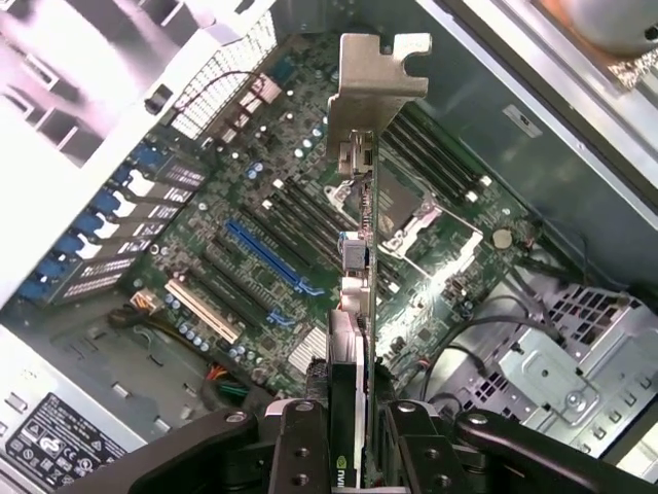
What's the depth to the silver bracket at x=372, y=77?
11.0 centimeters

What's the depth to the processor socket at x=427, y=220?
39.2 centimeters

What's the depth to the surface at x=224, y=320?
40.3 centimeters

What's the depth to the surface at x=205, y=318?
38.9 centimeters

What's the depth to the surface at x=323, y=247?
40.1 centimeters

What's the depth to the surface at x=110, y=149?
24.5 centimeters

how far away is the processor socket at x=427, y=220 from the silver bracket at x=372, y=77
29.5 centimeters

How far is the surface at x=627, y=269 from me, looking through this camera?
35.0 centimeters

